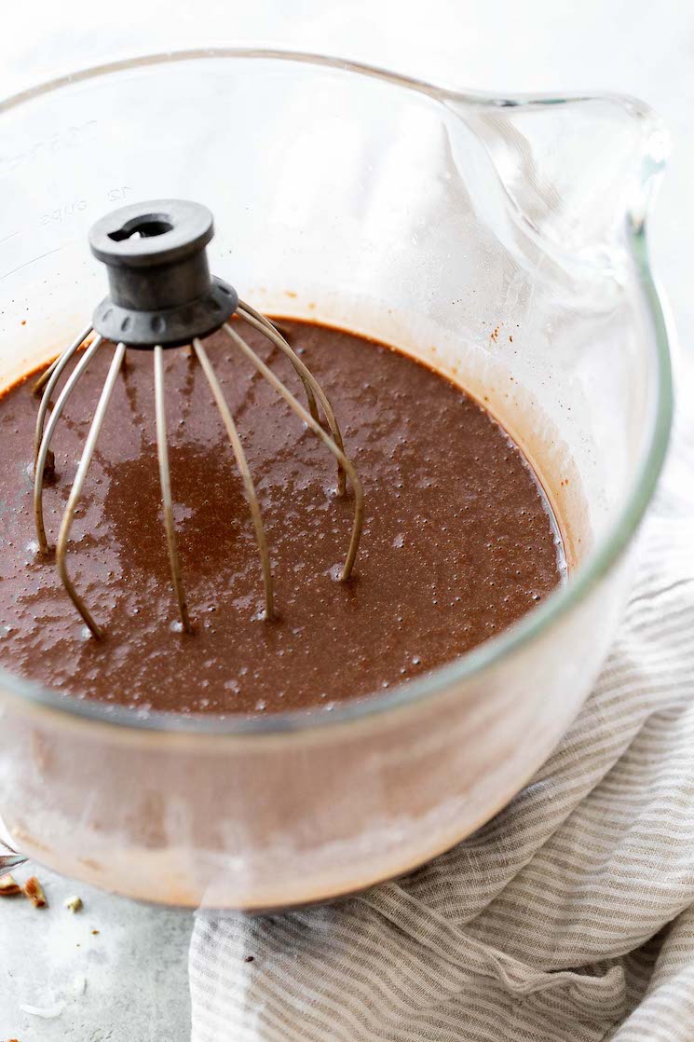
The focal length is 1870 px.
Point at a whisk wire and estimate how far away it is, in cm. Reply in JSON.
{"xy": [80, 486], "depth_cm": 57.4}
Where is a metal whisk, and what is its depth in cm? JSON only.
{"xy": [158, 324], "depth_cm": 57.8}
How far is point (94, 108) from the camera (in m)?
0.690
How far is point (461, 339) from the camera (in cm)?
73.0
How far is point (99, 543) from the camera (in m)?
0.634
